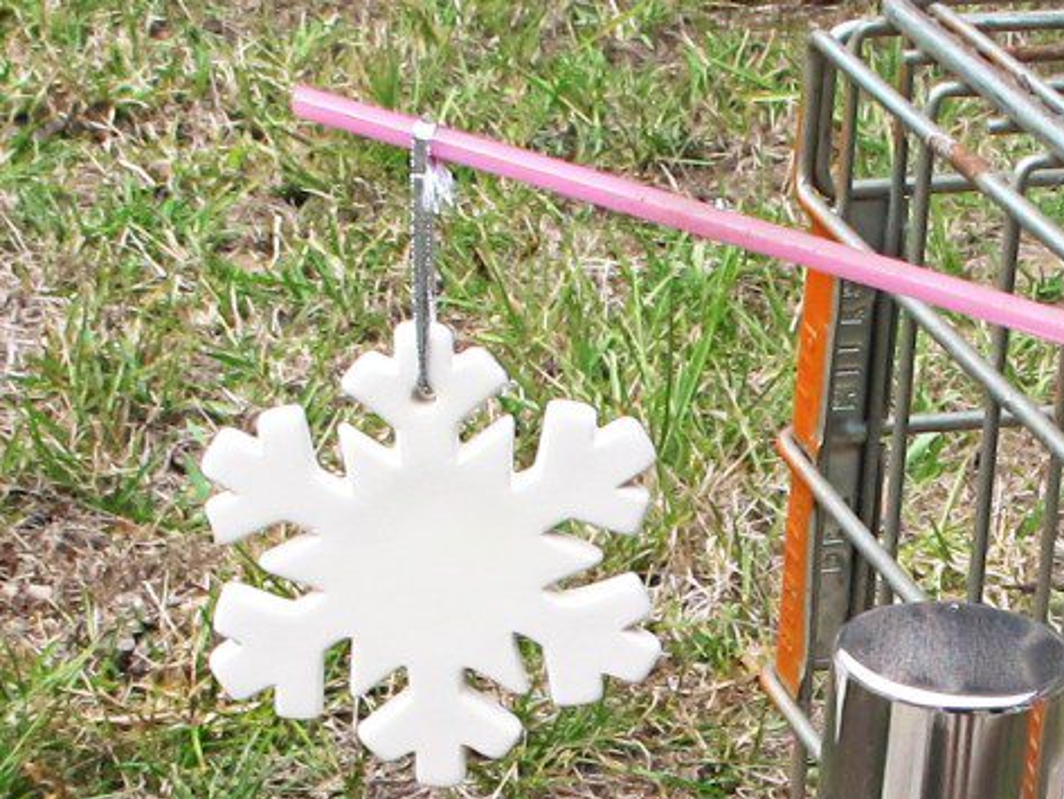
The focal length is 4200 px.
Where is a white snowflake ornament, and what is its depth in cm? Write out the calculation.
Location: (433, 557)
Edges: (217, 539), (639, 579)
Size in pixels = √((639 − 217)² + (579 − 539)²) = 424 px
Physical size ≈ 9.6 cm
Depth = focal length × physical size ÷ size in pixels = 4200 × 9.6 ÷ 424 = 95.1 cm
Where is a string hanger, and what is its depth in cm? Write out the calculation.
Location: (426, 241)
Edges: (424, 401), (428, 120)
Size in pixels = √((428 − 424)² + (401 − 120)²) = 281 px
Physical size ≈ 6.4 cm
Depth = focal length × physical size ÷ size in pixels = 4200 × 6.4 ÷ 281 = 95.7 cm
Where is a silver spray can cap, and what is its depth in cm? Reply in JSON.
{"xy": [948, 739], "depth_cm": 88.0}
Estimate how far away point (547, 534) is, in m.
0.957
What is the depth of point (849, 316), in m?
1.109
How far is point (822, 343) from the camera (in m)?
1.111
